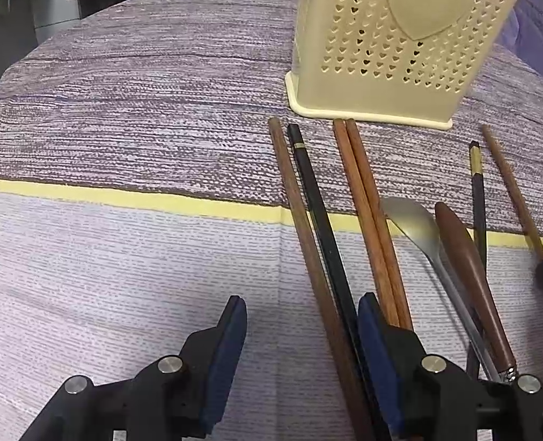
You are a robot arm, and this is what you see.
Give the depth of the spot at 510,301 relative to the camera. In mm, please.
142 millimeters

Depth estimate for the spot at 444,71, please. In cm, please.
18.7 centimeters

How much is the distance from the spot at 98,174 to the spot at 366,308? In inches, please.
6.3 inches

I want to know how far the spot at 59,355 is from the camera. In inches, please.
4.5 inches

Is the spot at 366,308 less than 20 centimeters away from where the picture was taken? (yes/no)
yes

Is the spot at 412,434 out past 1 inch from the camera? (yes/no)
yes

